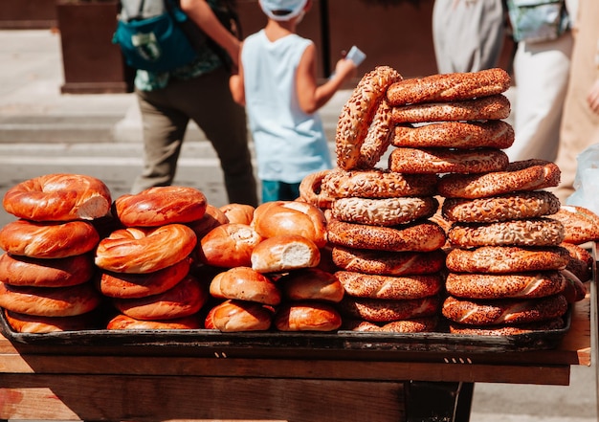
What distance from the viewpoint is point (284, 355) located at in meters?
2.76

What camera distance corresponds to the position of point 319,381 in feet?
9.12

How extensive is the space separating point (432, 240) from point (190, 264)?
2.65 feet

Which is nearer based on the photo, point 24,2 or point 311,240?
point 311,240

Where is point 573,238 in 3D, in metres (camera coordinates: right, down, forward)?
(1.01, 0.10, 3.31)

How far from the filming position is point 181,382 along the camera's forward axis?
2877 mm

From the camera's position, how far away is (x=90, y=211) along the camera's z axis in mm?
2822

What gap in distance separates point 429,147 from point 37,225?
122 cm

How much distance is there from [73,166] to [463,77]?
6.83 meters

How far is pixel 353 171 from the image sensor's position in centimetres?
283

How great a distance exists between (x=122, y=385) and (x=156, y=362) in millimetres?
157

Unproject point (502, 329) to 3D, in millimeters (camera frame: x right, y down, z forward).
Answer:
(600, 350, 2658)

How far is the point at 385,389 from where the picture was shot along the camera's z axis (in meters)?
2.75

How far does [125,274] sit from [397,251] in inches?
33.0

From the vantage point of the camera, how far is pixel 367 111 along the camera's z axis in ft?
9.16

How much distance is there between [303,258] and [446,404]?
0.62 m

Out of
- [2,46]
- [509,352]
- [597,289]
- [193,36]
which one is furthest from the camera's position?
[2,46]

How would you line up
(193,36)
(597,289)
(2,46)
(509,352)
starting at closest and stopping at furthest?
(509,352)
(597,289)
(193,36)
(2,46)

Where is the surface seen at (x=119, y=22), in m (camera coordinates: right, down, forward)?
(-1.11, -1.16, 5.52)

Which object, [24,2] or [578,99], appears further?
[24,2]

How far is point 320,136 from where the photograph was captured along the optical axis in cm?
509

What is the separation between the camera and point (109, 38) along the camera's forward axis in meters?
10.6
